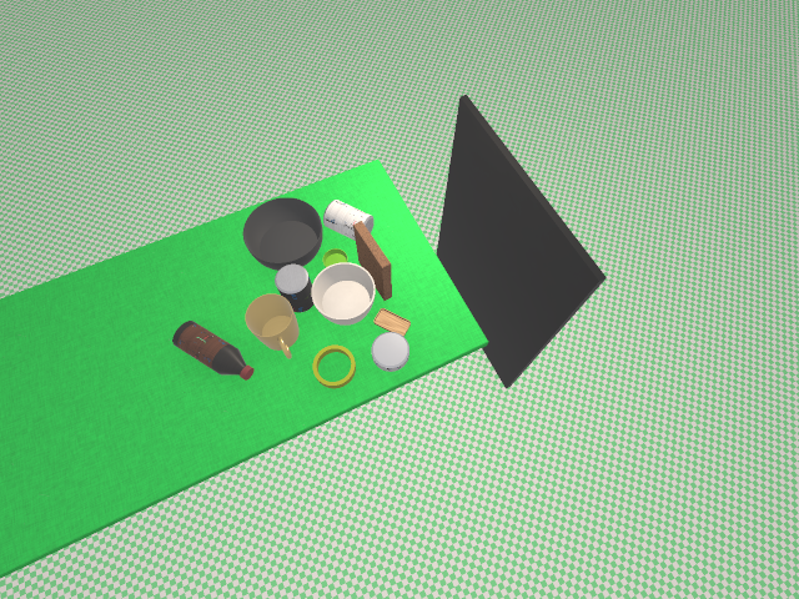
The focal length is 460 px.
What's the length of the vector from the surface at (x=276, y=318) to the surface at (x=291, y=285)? 12 cm
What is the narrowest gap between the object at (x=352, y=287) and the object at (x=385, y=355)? 6 cm
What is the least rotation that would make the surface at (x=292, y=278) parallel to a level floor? 0°
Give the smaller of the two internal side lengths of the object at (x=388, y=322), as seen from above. 4 cm
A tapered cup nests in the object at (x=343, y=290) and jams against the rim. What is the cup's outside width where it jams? 14 cm
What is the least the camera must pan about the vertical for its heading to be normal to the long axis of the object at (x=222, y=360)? 31°
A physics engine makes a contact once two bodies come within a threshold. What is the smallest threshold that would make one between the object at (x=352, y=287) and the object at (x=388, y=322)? 2 cm
